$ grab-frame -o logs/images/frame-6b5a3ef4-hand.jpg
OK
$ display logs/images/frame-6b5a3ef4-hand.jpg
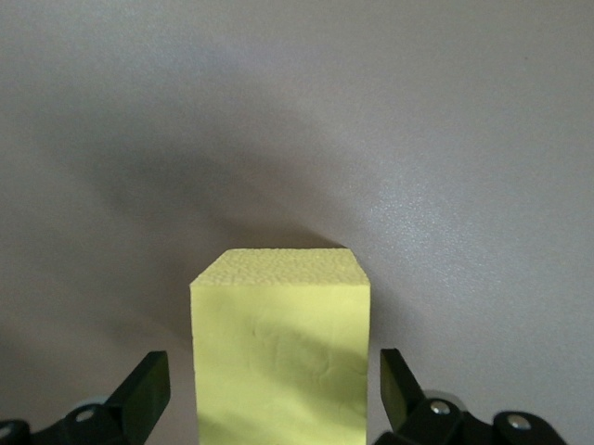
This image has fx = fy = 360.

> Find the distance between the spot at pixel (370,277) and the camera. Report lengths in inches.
6.8
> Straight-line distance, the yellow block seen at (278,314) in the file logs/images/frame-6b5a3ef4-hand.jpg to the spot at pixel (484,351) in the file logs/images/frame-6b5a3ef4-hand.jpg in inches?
4.7
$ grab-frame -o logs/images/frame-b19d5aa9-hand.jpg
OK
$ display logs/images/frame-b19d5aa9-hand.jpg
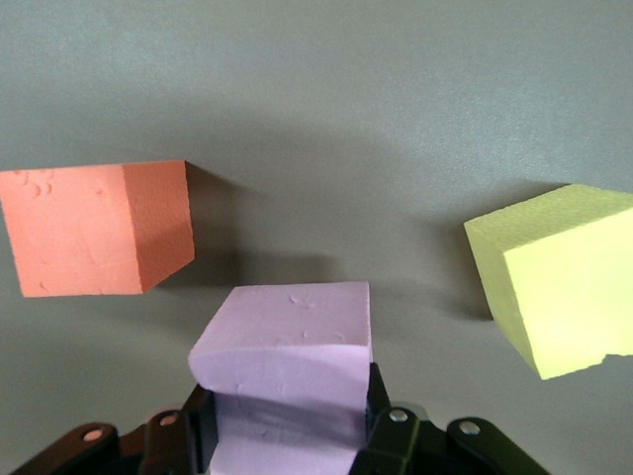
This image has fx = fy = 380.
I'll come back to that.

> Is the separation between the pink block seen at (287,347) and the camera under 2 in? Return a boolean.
False
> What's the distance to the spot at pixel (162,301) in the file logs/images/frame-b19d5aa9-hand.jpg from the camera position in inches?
9.4
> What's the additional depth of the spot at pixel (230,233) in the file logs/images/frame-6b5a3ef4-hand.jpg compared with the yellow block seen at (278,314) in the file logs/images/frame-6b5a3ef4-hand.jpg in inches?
2.3
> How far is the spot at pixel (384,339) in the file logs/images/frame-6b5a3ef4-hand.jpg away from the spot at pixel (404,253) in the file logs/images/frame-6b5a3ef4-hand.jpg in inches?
1.7
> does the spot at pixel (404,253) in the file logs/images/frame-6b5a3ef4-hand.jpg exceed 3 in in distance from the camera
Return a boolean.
True
